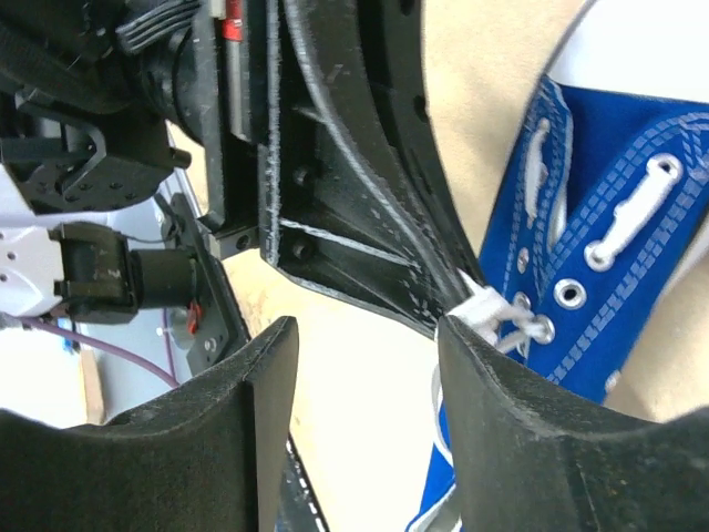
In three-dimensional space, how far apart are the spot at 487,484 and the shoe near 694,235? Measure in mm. Around 129 millimeters, point to point.
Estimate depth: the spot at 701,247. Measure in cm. The spot at 701,247 sits about 16.5 centimeters away.
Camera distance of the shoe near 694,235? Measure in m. 0.159 meters, roughly.
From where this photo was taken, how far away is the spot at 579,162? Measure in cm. Close to 17.7 centimeters.
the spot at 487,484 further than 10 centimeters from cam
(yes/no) no
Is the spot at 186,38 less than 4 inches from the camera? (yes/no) no
